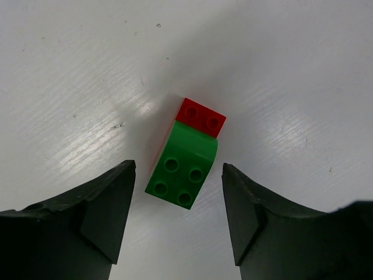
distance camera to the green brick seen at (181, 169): 13.8 cm.
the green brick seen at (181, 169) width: 3.1 cm.
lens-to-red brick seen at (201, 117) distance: 15.3 cm.
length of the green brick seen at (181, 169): 4.9 cm.
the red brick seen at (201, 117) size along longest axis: 3.1 cm.
